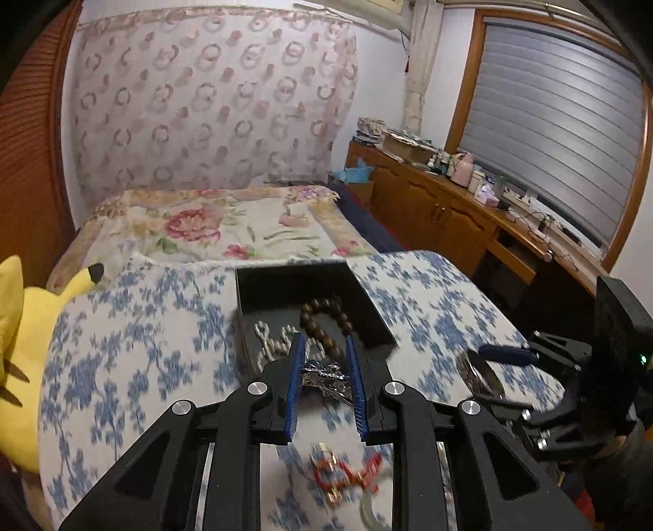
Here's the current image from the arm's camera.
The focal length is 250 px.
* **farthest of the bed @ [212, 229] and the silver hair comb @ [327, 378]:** The bed.
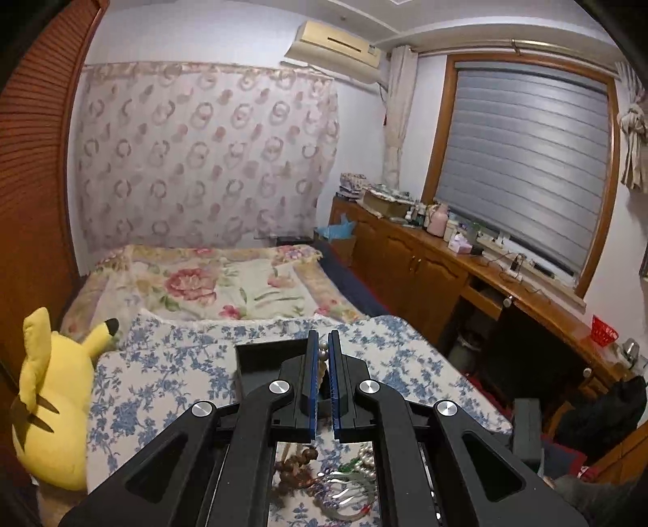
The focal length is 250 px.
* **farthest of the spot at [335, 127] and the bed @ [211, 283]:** The spot at [335, 127].
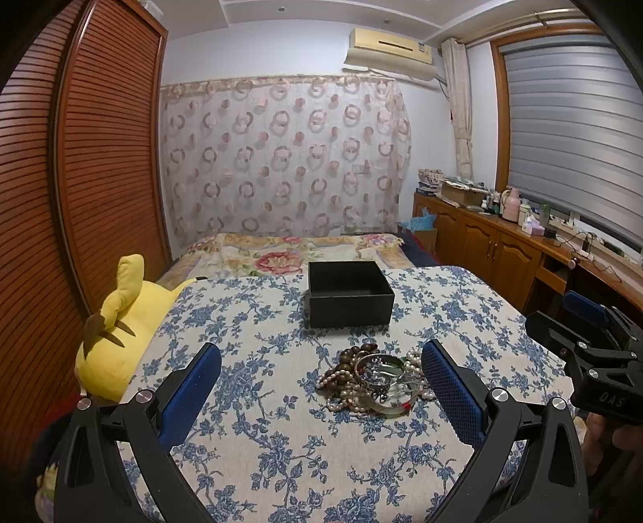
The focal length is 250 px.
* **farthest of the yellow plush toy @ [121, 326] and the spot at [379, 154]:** The spot at [379, 154].
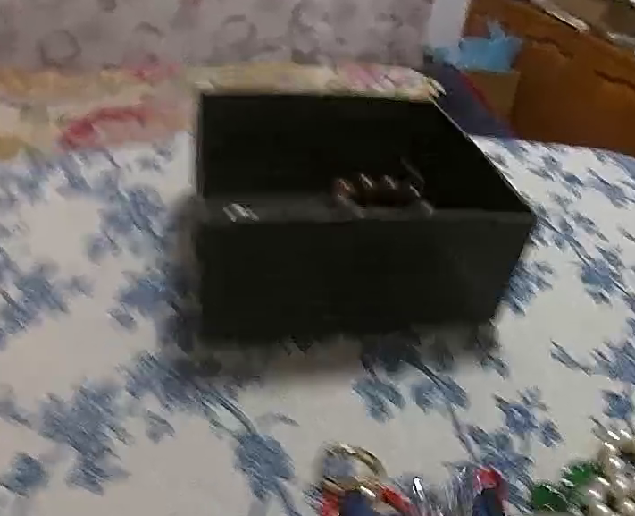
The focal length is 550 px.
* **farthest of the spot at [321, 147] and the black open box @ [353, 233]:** The spot at [321, 147].
